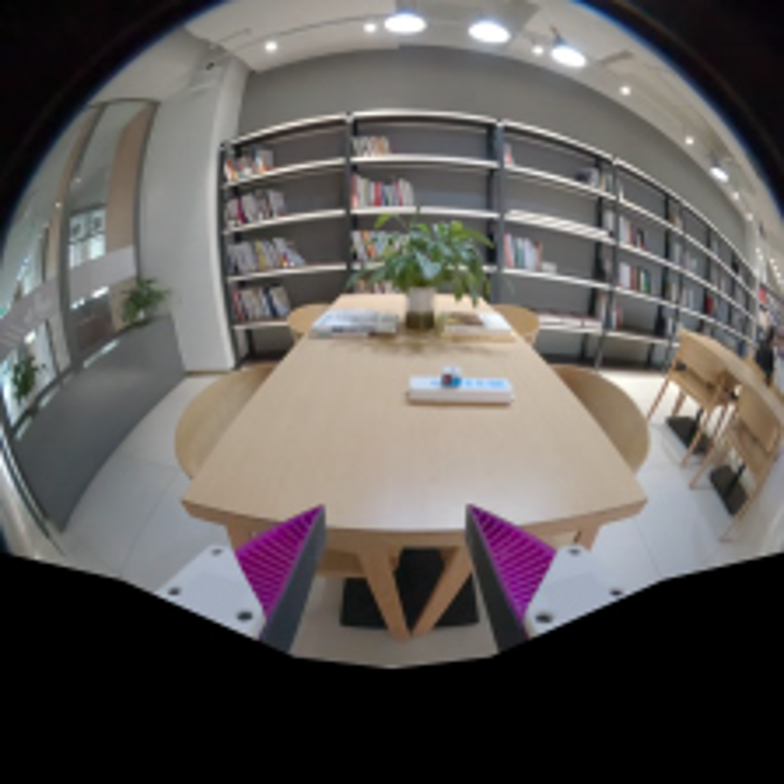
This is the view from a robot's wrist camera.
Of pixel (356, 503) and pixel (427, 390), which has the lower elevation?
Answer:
pixel (356, 503)
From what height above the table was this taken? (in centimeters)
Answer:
30.1 centimeters
